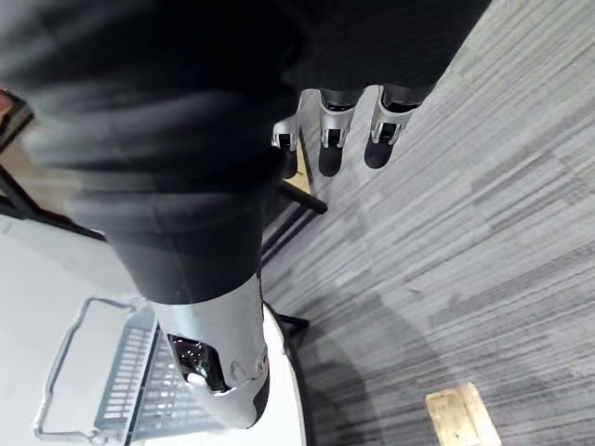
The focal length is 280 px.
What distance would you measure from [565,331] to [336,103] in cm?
64.5

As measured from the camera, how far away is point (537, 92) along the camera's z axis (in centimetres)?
68.3

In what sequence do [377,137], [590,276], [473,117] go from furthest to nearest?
[473,117] → [590,276] → [377,137]

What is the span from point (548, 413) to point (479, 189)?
19.47 inches

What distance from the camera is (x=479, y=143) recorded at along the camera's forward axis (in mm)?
761

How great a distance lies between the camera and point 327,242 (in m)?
1.14

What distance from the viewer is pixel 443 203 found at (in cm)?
78.4

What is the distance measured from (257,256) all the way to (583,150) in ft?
2.66

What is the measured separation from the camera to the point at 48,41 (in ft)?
0.12

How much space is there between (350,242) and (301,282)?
0.946ft

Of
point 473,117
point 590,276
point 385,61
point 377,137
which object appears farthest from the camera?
point 473,117

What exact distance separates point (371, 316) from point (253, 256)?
0.84m

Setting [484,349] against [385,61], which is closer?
[385,61]

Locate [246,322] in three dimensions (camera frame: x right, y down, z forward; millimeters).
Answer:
(-13, 28, 87)

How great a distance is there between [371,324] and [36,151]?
0.88m

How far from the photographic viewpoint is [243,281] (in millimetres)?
80

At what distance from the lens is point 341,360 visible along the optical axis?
871mm

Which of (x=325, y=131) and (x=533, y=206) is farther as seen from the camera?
(x=533, y=206)

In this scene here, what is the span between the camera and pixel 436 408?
62.2 cm

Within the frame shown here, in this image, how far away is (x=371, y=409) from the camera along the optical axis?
0.74 metres

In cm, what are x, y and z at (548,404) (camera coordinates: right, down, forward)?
(46.0, 30.3, 48.1)

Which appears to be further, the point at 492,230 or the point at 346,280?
the point at 346,280

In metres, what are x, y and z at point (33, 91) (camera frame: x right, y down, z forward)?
(-0.041, -0.023, 0.044)
